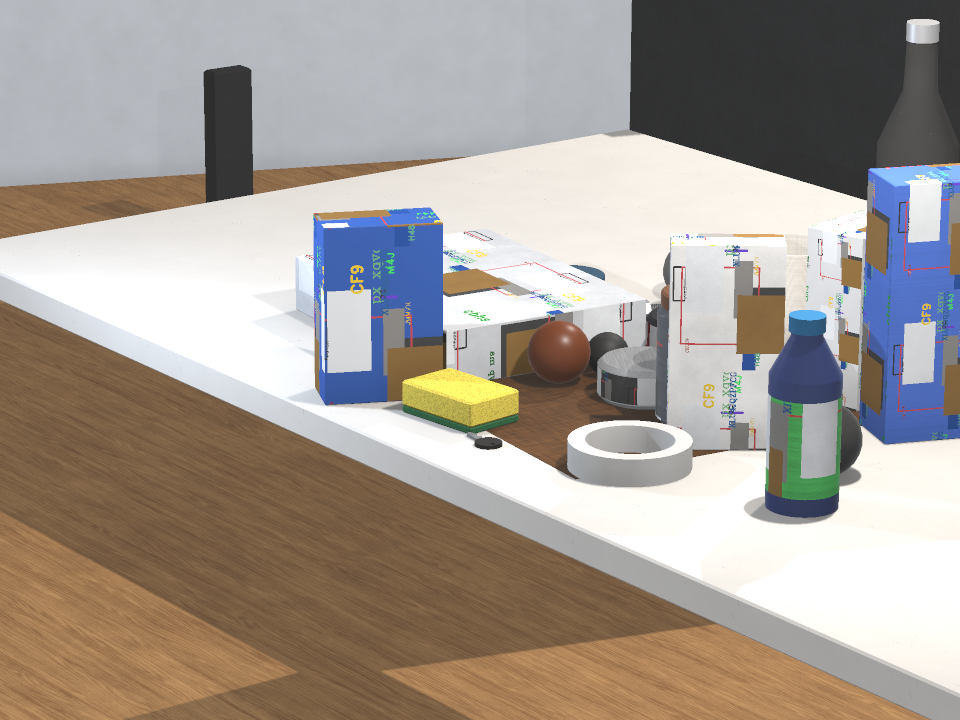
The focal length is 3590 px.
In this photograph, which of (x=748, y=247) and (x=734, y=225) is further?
(x=734, y=225)

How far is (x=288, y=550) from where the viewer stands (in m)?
4.62

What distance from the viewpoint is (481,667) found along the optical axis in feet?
13.92

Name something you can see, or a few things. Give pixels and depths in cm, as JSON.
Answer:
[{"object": "ball", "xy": [558, 351], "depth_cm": 320.5}, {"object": "bottle", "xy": [804, 422], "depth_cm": 287.3}]

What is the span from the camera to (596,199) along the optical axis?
3.87 m

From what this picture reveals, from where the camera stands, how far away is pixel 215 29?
6.45 metres

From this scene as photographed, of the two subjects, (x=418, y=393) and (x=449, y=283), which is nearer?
(x=418, y=393)

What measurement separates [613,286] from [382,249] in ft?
0.97

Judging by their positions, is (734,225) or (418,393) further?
(734,225)

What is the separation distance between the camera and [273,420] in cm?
321.5

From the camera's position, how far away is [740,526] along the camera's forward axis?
2876 millimetres

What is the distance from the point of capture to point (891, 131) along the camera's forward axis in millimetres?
3311

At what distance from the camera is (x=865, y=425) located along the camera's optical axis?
3115 mm

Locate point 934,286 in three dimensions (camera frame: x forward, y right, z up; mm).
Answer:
(3044, 385, 62)

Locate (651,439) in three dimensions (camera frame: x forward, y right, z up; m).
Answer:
(3.043, 0.145, -0.067)

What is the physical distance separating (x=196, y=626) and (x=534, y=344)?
1.26 m

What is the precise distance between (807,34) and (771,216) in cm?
68.9

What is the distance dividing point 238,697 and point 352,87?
256.3cm
